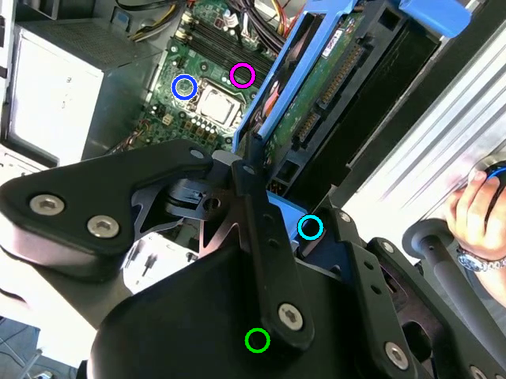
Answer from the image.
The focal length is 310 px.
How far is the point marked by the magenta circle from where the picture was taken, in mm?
Roughly 400 mm from the viewpoint.

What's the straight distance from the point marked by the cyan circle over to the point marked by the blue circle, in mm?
It comes to 347 mm.

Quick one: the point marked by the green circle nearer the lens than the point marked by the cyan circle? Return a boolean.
True

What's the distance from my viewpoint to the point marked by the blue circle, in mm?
It's 422 mm away.

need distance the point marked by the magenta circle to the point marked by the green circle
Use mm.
381 mm or so.

